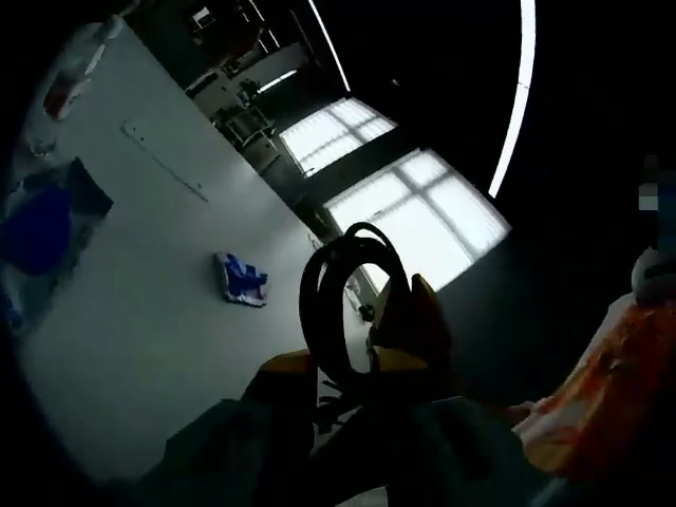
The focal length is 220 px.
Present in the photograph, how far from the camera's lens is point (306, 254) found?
1.155 m

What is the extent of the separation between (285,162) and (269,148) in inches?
79.60

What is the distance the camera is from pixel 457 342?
1.877 meters

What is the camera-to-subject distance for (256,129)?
9.050ft

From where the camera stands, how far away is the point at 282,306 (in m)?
0.535

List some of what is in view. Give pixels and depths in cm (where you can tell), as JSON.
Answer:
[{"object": "small blue packet", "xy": [242, 280], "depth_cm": 39.2}, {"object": "blue round lid", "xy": [40, 227]}, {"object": "long thin strip", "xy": [164, 161], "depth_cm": 32.6}, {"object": "white table", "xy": [158, 327]}]

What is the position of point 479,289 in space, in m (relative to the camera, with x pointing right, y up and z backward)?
(1.426, -0.418, -2.026)

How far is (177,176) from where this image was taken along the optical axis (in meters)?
0.360

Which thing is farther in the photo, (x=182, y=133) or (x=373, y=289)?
(x=373, y=289)

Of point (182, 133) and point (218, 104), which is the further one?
point (218, 104)

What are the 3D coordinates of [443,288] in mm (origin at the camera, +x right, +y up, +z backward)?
(1039, -404, -2161)

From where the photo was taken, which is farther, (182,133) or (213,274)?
(182,133)

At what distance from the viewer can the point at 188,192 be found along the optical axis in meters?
0.382

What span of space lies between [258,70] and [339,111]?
2356 mm

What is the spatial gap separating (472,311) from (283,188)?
2108 mm

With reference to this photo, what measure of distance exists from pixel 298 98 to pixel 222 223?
5.499 meters

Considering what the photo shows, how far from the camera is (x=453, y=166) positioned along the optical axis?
271.6 centimetres

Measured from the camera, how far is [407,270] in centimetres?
238.3
